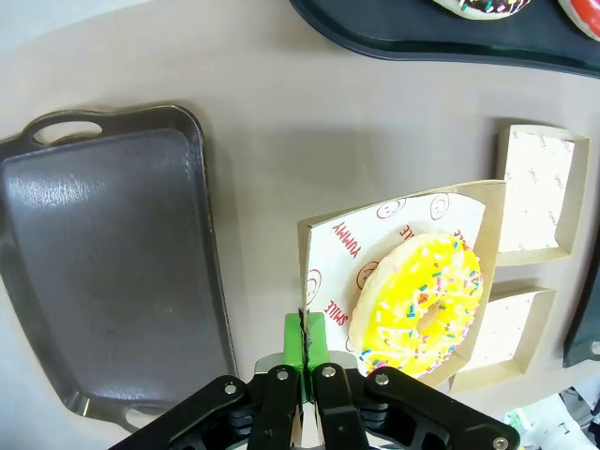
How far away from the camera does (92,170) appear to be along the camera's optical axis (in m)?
0.285

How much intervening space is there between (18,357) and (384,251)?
1.816 ft

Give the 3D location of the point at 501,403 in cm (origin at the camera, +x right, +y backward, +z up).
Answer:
(33.3, -43.9, -28.7)

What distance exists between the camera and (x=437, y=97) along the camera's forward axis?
0.921 ft

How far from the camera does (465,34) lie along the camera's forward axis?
258 mm

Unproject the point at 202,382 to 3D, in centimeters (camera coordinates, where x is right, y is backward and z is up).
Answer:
(-11.8, -37.6, -18.6)

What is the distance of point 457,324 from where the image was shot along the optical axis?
0.619ft

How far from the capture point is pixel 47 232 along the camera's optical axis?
30.2cm

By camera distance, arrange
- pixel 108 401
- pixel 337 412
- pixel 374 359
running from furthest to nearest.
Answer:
pixel 108 401 > pixel 374 359 > pixel 337 412

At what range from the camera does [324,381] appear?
0.313ft

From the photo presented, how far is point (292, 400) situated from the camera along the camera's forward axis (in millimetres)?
87

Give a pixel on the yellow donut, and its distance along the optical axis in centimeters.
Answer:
(422, 304), 17.1 centimeters

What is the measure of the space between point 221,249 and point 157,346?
0.490 feet

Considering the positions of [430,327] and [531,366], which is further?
[531,366]

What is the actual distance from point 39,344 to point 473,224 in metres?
0.502

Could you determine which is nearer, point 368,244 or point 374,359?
point 368,244

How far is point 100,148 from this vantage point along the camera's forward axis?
0.913 ft

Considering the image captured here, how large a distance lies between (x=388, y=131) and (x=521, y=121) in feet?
0.508
